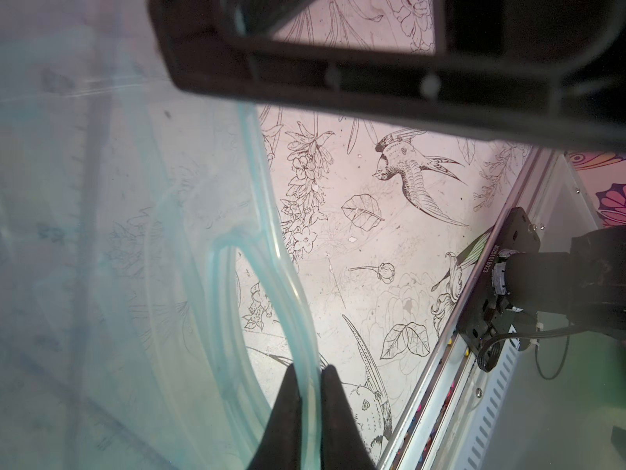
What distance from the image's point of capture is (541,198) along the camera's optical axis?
40.4cm

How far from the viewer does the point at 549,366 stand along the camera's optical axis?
37.9 cm

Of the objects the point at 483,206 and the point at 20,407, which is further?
the point at 483,206

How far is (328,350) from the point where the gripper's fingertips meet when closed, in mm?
129

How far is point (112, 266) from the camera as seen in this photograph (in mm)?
155

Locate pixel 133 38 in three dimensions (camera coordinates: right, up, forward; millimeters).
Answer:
(-116, 119, 168)

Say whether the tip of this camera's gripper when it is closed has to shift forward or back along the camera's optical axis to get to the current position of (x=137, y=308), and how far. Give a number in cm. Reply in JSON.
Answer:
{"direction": "forward", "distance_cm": 6.3}

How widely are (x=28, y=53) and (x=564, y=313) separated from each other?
47.0 cm

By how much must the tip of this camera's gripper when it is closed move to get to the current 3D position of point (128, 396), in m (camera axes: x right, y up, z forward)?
(-0.108, -0.039, 0.058)

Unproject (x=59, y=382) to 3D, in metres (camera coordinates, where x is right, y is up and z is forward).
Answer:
(-0.135, -0.073, 0.141)

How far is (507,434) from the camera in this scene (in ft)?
1.06

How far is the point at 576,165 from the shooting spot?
1.506 feet

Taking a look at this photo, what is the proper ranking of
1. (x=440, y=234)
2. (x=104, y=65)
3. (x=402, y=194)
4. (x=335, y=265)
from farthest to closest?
1. (x=440, y=234)
2. (x=402, y=194)
3. (x=335, y=265)
4. (x=104, y=65)

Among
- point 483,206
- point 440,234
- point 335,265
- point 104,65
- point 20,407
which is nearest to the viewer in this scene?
point 20,407

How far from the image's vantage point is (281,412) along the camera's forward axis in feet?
0.23

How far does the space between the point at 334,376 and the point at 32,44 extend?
0.23 metres

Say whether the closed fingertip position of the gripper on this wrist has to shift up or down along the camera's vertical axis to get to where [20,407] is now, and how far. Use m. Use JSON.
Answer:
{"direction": "down", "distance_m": 0.033}

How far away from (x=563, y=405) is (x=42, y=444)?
584 millimetres

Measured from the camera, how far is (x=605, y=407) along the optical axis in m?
0.46

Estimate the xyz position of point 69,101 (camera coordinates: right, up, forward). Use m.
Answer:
(-0.141, 0.073, 0.151)

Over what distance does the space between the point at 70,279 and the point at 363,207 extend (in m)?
0.21

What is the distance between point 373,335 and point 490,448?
0.22 meters

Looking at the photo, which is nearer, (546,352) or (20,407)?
(20,407)

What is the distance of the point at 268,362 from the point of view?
194 millimetres

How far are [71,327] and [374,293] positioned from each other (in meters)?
0.21

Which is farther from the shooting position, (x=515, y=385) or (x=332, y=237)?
(x=515, y=385)

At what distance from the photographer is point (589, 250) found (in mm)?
247
